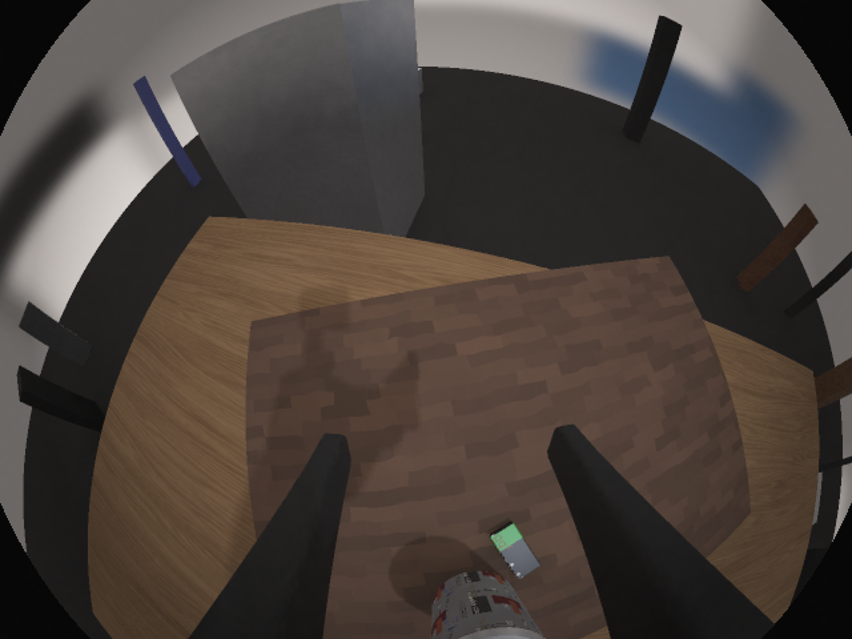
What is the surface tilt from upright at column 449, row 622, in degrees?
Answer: 0
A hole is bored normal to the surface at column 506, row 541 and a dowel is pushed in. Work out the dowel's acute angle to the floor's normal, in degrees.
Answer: 0
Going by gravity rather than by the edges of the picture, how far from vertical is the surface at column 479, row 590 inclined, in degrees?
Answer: 0
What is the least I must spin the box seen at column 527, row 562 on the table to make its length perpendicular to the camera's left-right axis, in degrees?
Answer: 25
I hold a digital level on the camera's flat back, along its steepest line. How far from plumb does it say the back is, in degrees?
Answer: 63
